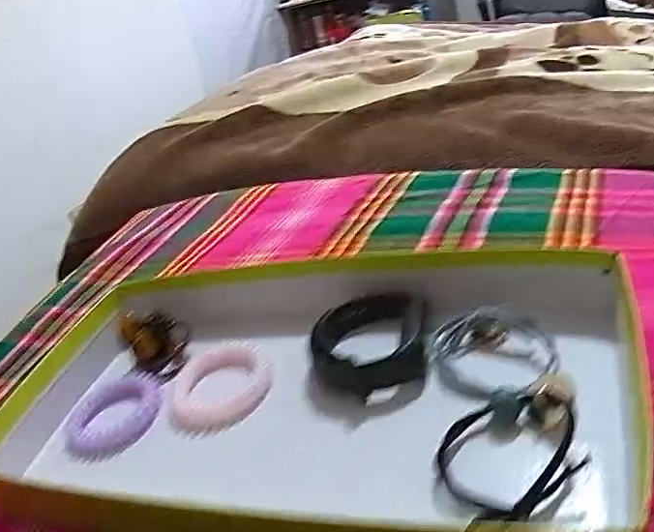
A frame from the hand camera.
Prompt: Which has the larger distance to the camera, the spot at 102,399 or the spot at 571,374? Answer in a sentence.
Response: The spot at 102,399 lies farther out.

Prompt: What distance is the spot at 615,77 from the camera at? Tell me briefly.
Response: Approximately 35.0 in.

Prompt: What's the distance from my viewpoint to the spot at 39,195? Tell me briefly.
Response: Around 63.5 in.

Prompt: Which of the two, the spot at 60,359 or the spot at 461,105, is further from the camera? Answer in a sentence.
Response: That's the spot at 461,105.

